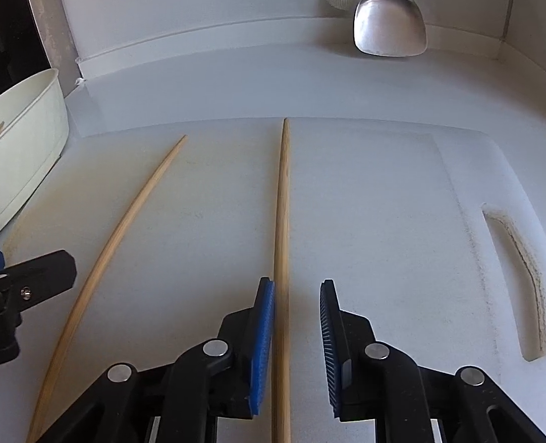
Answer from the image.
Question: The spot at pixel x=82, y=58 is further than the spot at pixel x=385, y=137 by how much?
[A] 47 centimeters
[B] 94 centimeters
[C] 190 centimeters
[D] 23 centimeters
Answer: [D]

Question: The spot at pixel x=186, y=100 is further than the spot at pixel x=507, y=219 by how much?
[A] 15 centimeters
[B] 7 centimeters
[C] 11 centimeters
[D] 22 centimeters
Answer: [A]

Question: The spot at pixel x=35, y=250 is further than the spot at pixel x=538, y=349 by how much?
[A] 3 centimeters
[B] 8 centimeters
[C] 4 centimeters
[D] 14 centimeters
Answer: [B]

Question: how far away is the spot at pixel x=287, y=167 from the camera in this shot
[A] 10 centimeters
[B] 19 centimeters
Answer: [B]

